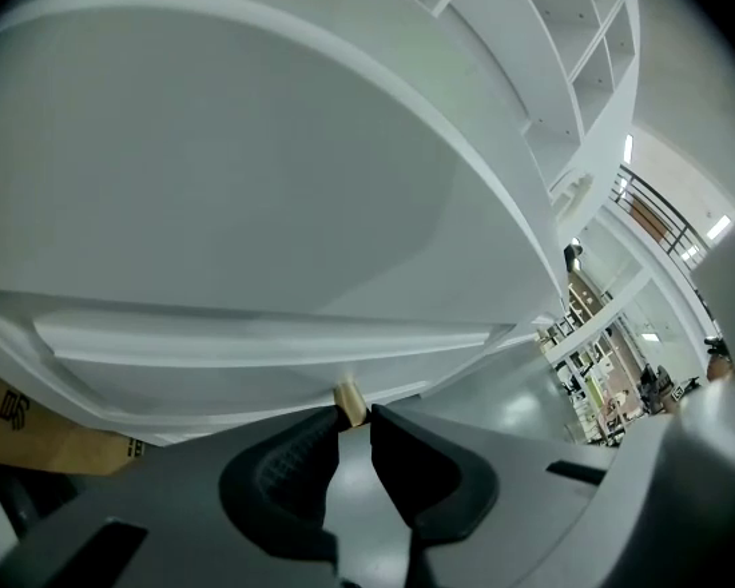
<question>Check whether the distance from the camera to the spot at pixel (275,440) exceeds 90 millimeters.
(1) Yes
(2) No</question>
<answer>(2)</answer>
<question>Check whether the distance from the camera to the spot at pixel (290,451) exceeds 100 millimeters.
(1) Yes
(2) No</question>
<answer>(2)</answer>
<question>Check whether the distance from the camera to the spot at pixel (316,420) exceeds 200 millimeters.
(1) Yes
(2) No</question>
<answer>(2)</answer>
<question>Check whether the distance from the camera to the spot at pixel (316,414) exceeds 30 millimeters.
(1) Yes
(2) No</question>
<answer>(1)</answer>
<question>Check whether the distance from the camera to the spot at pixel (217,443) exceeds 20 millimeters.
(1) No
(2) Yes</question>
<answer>(2)</answer>
